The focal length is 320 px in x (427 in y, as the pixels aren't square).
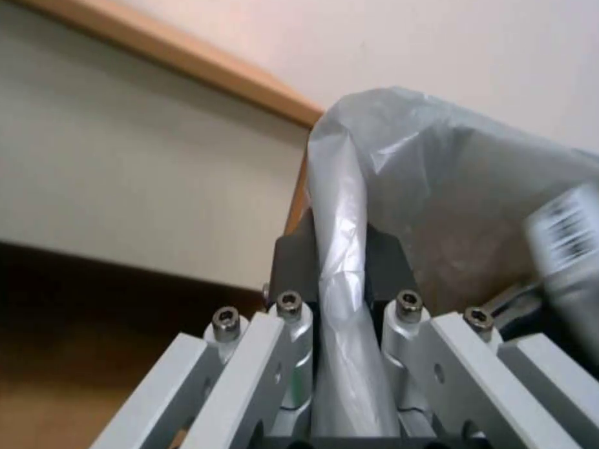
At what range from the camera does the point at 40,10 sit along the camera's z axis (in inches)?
8.47

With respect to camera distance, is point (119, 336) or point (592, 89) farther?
point (592, 89)

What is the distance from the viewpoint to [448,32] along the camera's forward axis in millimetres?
659

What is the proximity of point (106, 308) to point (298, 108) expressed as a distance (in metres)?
0.48

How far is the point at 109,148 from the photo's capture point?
0.856 ft

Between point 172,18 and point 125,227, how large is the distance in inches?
14.17

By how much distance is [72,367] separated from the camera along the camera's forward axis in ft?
1.49

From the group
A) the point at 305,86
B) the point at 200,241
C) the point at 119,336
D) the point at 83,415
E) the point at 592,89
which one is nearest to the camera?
the point at 200,241

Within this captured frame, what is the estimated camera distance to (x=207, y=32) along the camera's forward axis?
545mm

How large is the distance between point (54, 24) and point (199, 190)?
0.14 m

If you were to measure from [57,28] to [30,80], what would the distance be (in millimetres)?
36

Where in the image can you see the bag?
(444,167)

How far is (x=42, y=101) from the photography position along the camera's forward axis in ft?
0.78

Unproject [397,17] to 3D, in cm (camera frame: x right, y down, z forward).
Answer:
(19.6, -31.0, 62.3)

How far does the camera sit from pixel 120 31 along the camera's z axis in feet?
0.73

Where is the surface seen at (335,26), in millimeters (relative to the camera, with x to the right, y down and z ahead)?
(67, -284, 597)

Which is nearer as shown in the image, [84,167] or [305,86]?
[84,167]

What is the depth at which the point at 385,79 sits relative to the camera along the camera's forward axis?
657 mm
